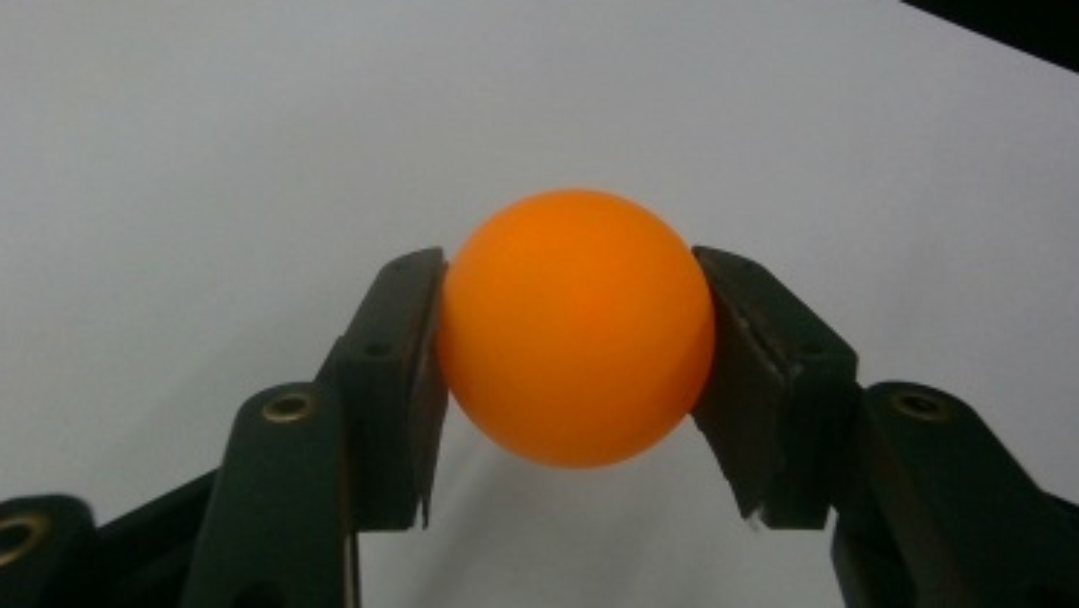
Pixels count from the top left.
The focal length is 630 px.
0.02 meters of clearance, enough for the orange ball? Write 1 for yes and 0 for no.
0
